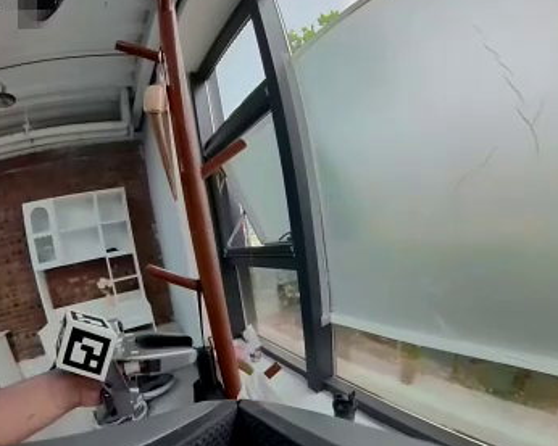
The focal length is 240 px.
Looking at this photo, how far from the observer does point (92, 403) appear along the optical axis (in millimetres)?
208

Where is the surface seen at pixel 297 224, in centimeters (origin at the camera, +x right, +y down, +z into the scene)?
(8.2, 0.6, 108.2)

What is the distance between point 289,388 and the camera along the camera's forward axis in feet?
3.709

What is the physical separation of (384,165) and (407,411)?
992 millimetres

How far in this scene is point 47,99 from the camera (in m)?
1.692

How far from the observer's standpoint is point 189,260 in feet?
5.505

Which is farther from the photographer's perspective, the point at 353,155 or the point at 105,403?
the point at 353,155

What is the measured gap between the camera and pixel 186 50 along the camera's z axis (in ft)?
5.192

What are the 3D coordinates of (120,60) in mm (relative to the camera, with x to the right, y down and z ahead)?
(-1287, -1486, 1728)

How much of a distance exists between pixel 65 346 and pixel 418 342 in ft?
3.293

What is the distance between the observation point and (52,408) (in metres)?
0.169

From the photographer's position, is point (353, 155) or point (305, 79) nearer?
point (353, 155)

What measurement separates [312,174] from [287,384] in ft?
3.620

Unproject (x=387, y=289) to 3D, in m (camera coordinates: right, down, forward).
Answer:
(0.423, 0.239, 0.891)

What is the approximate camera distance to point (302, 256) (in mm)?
1075

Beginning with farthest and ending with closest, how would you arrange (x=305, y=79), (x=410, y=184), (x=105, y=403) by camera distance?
(x=305, y=79)
(x=410, y=184)
(x=105, y=403)

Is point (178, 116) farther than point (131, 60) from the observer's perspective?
No

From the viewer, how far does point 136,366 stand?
0.827 ft

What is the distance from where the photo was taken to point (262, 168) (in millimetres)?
1574

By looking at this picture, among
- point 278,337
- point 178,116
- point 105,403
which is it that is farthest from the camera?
point 278,337

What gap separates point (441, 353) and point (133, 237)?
9.173 feet

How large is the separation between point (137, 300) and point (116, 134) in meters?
1.756

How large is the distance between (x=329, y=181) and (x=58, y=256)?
2348 mm
